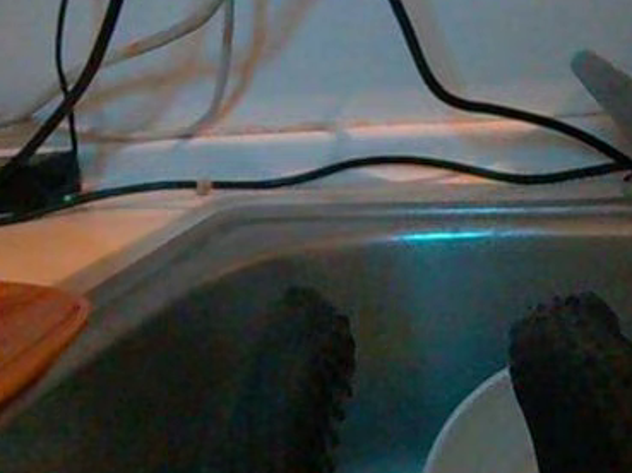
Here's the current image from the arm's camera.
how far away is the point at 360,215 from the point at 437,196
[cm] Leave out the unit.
4.5
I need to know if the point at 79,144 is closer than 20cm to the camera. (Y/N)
N
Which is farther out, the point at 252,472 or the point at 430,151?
point at 430,151
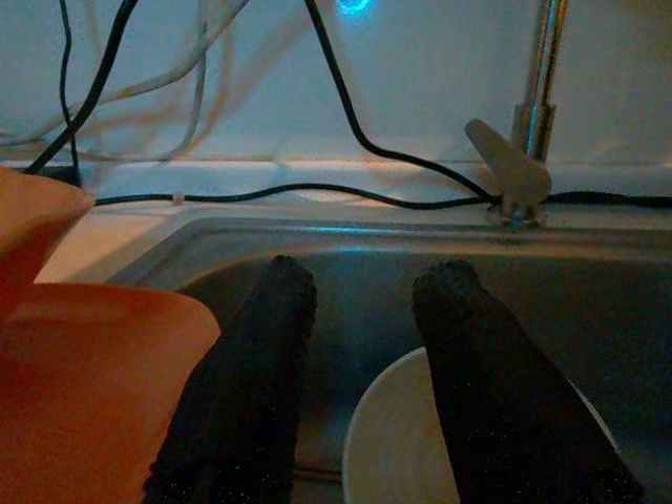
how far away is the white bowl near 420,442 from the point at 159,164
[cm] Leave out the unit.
33.4
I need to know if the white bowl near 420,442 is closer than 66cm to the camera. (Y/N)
Y
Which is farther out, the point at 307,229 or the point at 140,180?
point at 140,180
